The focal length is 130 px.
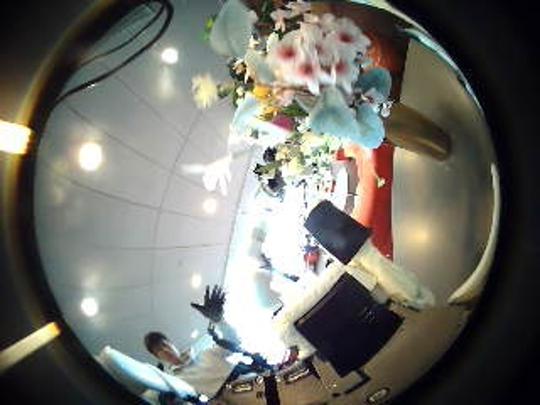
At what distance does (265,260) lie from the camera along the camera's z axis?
450 mm

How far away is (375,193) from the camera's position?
71.3 centimetres

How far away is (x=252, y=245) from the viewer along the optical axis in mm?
439

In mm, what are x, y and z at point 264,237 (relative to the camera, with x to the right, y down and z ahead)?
(-8, 138, 460)

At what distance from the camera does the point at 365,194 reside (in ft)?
2.716

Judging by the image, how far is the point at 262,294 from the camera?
34.7 cm

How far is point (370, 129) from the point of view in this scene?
0.393ft

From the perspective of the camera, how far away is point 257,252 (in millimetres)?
432

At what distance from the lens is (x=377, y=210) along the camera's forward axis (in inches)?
28.11

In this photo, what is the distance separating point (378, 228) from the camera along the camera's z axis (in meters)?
0.722

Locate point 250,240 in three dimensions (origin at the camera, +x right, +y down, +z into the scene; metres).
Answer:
(-0.058, 0.150, 0.453)
